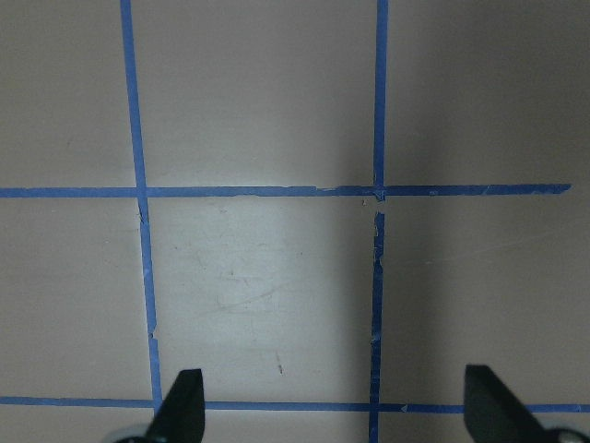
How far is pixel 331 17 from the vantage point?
1.301ft

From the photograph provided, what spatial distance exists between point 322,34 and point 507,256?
0.285 meters

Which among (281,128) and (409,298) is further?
(409,298)

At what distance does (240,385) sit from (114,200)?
9.42 inches

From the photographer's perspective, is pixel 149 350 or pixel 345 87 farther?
pixel 149 350

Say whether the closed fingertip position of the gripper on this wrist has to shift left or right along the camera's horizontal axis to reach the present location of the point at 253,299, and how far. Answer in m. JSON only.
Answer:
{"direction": "left", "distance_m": 0.059}

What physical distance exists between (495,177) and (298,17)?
9.60 inches

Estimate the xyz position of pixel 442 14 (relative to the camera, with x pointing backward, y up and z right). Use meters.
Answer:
(-0.393, 0.192, 0.134)

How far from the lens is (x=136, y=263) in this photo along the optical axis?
450 mm

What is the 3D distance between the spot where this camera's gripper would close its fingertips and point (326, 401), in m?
0.342

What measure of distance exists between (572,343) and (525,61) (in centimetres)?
29.3

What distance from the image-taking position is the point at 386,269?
441 millimetres

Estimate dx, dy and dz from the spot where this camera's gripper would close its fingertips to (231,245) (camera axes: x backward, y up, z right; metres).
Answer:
(-0.282, 0.034, -0.080)

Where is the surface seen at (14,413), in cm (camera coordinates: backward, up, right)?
(-49.0, -22.0, -32.7)

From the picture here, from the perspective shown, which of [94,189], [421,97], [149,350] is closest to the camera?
[421,97]

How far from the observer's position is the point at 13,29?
40.9 centimetres

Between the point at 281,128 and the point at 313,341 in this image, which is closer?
the point at 281,128

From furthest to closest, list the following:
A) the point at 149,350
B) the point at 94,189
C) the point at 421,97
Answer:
the point at 149,350 → the point at 94,189 → the point at 421,97

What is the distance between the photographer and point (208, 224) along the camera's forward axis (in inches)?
17.28

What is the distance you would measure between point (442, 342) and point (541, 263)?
12.9 centimetres

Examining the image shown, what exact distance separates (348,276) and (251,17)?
0.269 metres

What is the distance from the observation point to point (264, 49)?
404 mm

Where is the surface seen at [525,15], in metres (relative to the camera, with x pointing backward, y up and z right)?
(-0.390, 0.191, 0.209)

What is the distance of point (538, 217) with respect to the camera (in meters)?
0.425

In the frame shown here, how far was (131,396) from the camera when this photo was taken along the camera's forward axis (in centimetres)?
48.0

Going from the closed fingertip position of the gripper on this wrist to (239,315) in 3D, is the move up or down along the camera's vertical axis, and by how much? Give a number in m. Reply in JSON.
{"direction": "down", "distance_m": 0.041}

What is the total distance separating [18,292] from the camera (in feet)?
1.511
